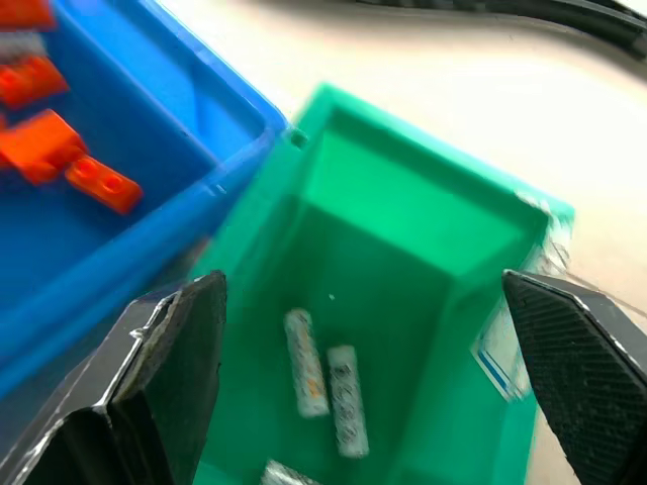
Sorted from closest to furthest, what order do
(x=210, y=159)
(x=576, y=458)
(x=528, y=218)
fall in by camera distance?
(x=576, y=458)
(x=528, y=218)
(x=210, y=159)

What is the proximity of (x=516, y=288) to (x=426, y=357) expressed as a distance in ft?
0.42

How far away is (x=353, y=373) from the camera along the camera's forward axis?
0.615 feet

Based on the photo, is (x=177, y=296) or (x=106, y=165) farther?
(x=106, y=165)

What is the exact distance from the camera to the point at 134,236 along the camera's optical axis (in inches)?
5.55

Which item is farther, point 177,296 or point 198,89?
point 198,89

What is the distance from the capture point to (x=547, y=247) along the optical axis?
0.15m

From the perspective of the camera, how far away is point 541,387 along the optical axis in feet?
0.27

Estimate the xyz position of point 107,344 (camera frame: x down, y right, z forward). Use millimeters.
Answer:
(16, -33, 62)

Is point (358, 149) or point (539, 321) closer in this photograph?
point (539, 321)

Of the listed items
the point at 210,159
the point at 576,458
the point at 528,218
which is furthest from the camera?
the point at 210,159

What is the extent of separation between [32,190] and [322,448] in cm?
18.2

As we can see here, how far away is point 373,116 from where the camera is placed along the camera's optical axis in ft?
0.53

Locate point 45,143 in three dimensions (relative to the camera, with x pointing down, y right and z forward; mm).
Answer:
(-47, -128, 186)

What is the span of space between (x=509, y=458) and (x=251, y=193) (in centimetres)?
12.3

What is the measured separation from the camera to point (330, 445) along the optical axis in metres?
0.18

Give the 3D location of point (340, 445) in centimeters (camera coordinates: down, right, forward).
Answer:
(9.0, 1.0, 17.8)

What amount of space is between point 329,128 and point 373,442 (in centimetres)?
14.5

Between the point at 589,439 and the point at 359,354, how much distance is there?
14.0cm

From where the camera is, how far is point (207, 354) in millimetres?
82

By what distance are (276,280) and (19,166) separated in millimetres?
129

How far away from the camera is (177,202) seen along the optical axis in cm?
15.1

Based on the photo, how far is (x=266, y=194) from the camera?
14.6 centimetres
